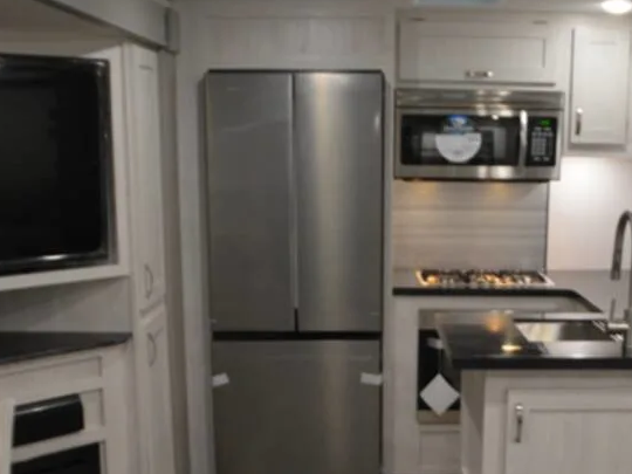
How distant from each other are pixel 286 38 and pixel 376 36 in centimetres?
41

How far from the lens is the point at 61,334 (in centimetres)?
357

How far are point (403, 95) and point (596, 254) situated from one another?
4.92 ft

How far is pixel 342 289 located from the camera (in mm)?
4085

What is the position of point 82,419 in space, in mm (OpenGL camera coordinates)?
(-898, -707, -3385)

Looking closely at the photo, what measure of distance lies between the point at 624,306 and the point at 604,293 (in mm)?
221

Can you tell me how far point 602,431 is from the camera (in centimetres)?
272

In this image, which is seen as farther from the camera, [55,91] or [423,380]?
[423,380]

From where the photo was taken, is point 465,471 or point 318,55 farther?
point 318,55

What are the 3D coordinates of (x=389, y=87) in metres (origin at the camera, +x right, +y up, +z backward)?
(0.34, 0.69, -4.11)

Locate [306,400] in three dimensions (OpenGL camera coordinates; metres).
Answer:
(-0.05, -0.79, -4.18)

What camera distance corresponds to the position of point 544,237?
15.6ft

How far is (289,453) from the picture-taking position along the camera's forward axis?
13.9 feet

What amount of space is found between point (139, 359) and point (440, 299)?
1.47m

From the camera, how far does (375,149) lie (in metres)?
4.02

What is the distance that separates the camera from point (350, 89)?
13.2 feet

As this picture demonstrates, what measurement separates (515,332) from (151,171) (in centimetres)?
174

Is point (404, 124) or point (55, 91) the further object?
point (404, 124)

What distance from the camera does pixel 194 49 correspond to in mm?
4155

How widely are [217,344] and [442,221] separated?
1.43m

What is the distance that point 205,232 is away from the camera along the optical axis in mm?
4215
